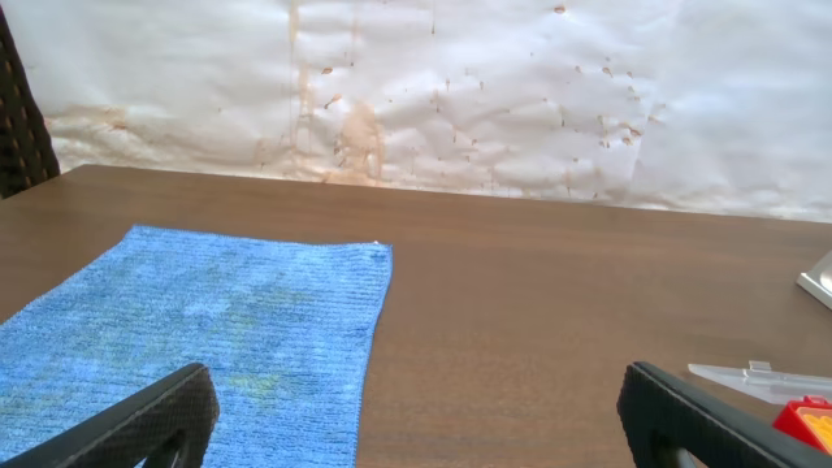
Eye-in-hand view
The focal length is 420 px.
Checking alignment with the cloth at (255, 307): does the arm go left or right? Answer: left
Distance the end effector must still advance to draw even with the cloth? I need it in centimeters. Digits only. Answer: 22.6
